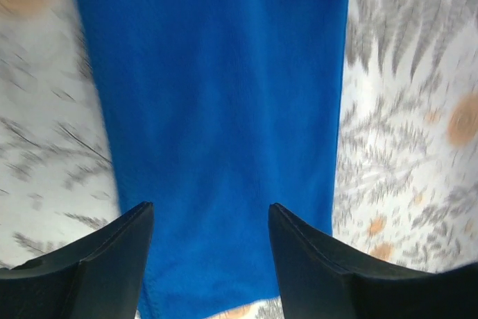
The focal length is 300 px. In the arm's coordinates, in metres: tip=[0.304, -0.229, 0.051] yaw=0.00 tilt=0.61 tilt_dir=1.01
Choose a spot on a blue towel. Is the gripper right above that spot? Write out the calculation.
Blue towel: pixel (219, 69)
Where the gripper would land: (187, 177)
Gap right in the picture: about 0.021 m
Gap up in the picture: about 0.063 m
Picture right, in the arm's axes = (cos(yaw), sin(yaw)) = (cos(0.00), sin(0.00)) = (1.000, 0.000)
Picture up, in the arm's axes = (-sin(yaw), cos(yaw)) = (0.000, 1.000)
Move = gap right * picture right + gap up * picture up = 0.021 * (1.000, 0.000) + 0.063 * (0.000, 1.000) = (0.021, 0.063) m
Goal = tip + move = (0.304, -0.229) + (0.021, 0.063) = (0.325, -0.166) m
Length of the move = sqrt(0.021^2 + 0.063^2) = 0.066 m
Lined up (within 0.02 m)? 0.066 >= 0.02, so no
